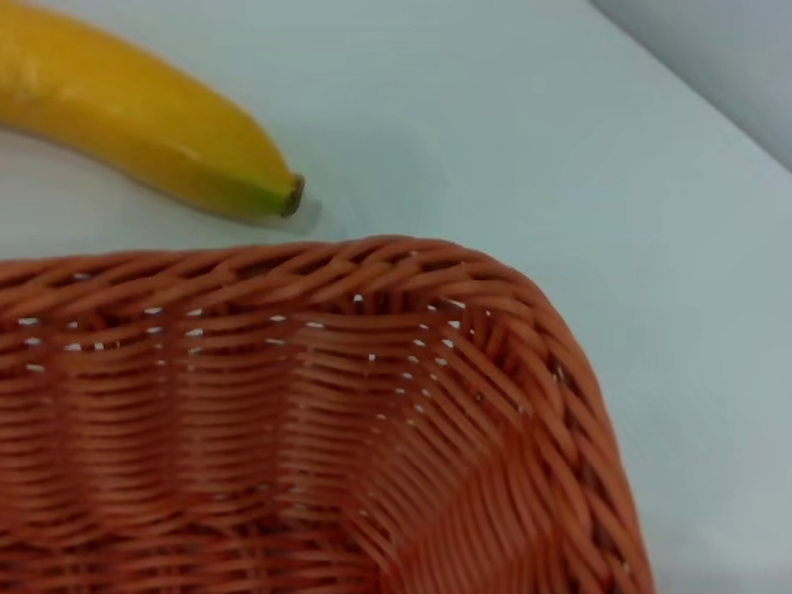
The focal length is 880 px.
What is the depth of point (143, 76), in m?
0.269
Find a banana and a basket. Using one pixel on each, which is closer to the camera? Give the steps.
Banana: pixel (13, 64), depth ≈ 26.8 cm
Basket: pixel (305, 470), depth ≈ 23.1 cm
Depths: 23.1 < 26.8
Answer: basket
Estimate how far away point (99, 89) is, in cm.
26.7
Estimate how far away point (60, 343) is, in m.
0.183
